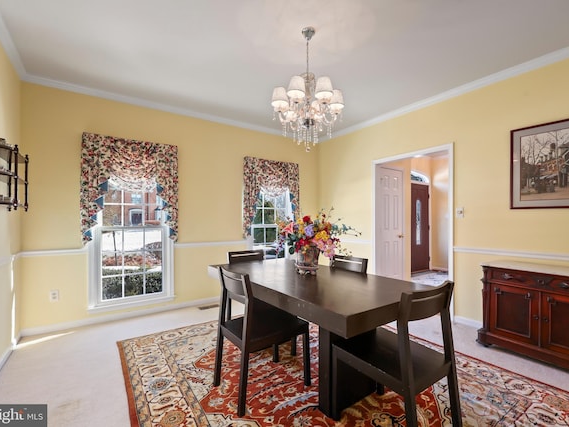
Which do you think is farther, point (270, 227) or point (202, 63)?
point (270, 227)

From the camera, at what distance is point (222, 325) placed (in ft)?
7.34

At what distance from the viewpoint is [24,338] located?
320 centimetres

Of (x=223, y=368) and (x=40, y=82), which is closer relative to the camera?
(x=223, y=368)

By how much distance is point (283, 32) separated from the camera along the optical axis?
2417 mm

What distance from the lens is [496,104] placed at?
309 centimetres

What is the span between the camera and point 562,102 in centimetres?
264

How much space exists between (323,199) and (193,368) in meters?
3.75

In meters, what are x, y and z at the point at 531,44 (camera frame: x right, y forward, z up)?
(2.21, 2.51, 1.51)

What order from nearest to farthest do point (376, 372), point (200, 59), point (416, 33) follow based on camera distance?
point (376, 372), point (416, 33), point (200, 59)

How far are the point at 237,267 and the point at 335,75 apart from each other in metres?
2.26

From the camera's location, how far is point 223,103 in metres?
3.95

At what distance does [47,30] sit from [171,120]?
1688 millimetres

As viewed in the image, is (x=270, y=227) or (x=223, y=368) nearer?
(x=223, y=368)

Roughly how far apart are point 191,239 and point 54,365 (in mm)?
2009

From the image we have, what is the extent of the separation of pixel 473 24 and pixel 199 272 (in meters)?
4.18

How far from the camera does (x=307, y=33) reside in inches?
94.3

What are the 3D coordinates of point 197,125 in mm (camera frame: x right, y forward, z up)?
(-1261, 4332, 1285)

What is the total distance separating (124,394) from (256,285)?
4.08ft

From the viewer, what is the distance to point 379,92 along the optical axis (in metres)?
3.53

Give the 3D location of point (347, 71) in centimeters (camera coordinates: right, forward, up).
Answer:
(67, 303, 149)

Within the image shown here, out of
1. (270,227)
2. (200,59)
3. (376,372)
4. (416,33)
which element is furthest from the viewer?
(270,227)

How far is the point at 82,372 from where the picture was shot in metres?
2.47
